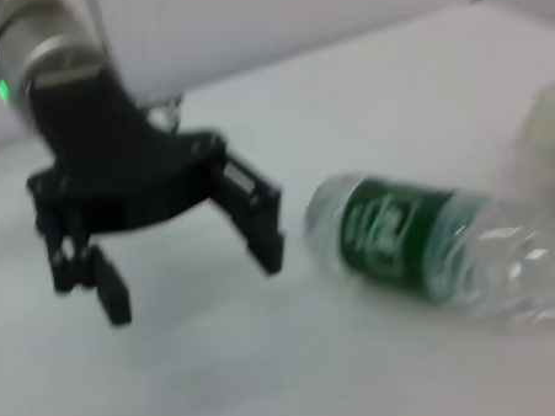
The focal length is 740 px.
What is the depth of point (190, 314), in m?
0.459
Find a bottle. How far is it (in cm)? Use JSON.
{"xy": [485, 255], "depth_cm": 36.5}
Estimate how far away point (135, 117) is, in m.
0.349
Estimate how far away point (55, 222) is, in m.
0.329
